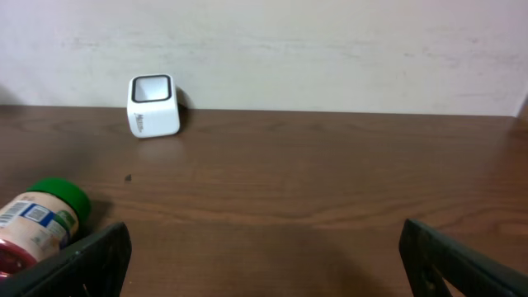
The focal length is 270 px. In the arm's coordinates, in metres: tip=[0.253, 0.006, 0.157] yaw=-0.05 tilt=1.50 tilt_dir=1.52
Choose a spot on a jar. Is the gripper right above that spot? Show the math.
Jar: pixel (37, 223)
Going straight down, the gripper lands: below the picture
Error right in the picture ≈ -0.206 m
Error up in the picture ≈ 0.109 m
Picture right, in the arm's axes = (cos(yaw), sin(yaw)) = (cos(-0.05), sin(-0.05)) = (0.999, -0.050)
Picture up, in the arm's axes = (-sin(yaw), cos(yaw)) = (0.050, 0.999)
Move = error right · picture right + error up · picture up = -0.206 · (0.999, -0.050) + 0.109 · (0.050, 0.999) = (-0.200, 0.119) m
Goal = tip + move = (0.253, 0.006) + (-0.200, 0.119) = (0.053, 0.125) m
Distance to move = √((-0.200)² + 0.119²) = 0.233 m
Lined up (within 0.02 m)? 0.233 ≥ 0.02, so no
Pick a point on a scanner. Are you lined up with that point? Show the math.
Scanner: pixel (154, 106)
Going straight down, the gripper lands: below the picture
Error right in the picture ≈ -0.195 m
Error up in the picture ≈ 0.383 m
Picture right, in the arm's axes = (cos(yaw), sin(yaw)) = (cos(-0.05), sin(-0.05)) = (0.999, -0.050)
Picture up, in the arm's axes = (-sin(yaw), cos(yaw)) = (0.050, 0.999)
Move = error right · picture right + error up · picture up = -0.195 · (0.999, -0.050) + 0.383 · (0.050, 0.999) = (-0.176, 0.392) m
Goal = tip + move = (0.253, 0.006) + (-0.176, 0.392) = (0.077, 0.398) m
Distance to move = √((-0.176)² + 0.392²) = 0.430 m
Lined up (within 0.02 m)? 0.430 ≥ 0.02, so no
